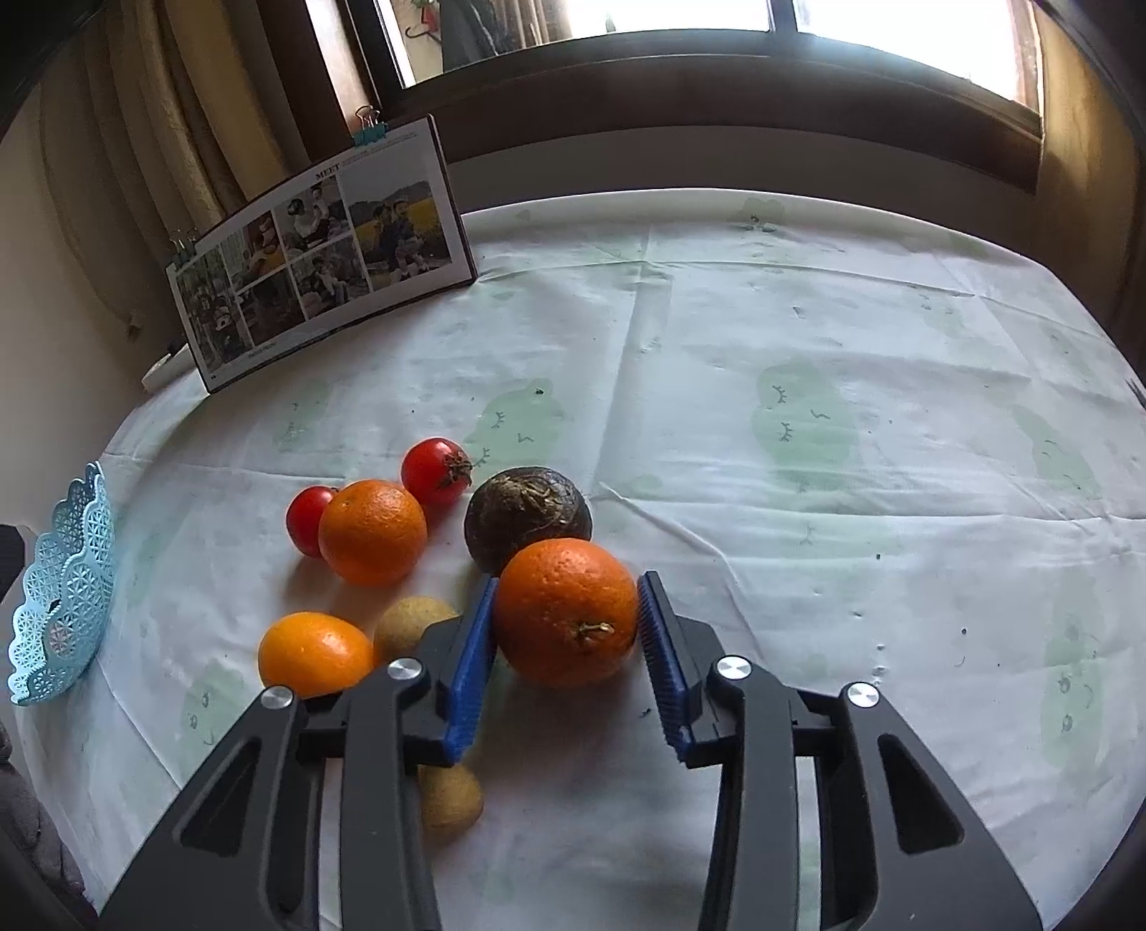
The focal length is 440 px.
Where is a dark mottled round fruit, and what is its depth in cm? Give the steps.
Location: (523, 505)
Edge pixels: (465, 536), (579, 492)
Span in pixels = √((579 − 465)² + (536 − 492)²) = 122 px
True span ≈ 3.9 cm
Depth = focal length × true span ÷ span in pixels = 440 × 3.9 ÷ 122 = 14.1 cm
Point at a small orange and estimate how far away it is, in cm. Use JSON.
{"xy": [372, 528], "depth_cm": 13.3}
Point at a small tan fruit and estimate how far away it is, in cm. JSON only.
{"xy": [403, 621], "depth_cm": 11.5}
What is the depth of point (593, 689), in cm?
11.4
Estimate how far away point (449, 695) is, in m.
0.072
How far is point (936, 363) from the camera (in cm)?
16.3
